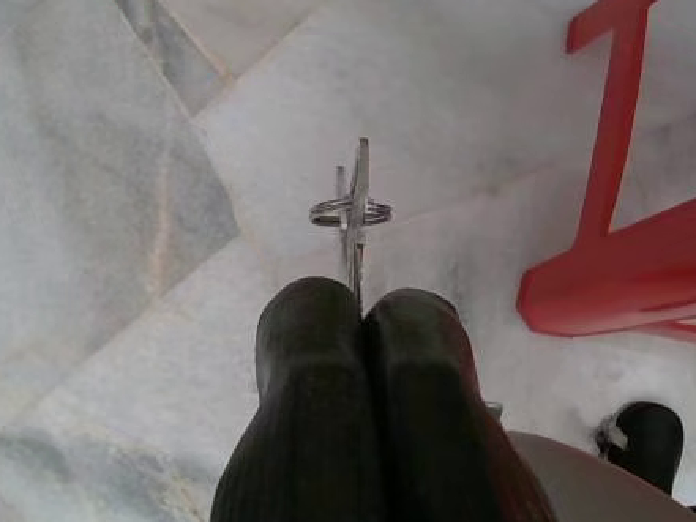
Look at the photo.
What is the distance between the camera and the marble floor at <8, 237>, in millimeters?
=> 629 millimeters
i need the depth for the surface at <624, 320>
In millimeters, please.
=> 498 millimeters
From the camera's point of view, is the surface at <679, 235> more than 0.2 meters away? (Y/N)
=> Y
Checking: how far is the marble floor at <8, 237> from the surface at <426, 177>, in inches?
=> 16.8 inches
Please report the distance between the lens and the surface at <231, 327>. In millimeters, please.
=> 623 millimeters
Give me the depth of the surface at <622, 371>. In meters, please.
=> 0.632 meters
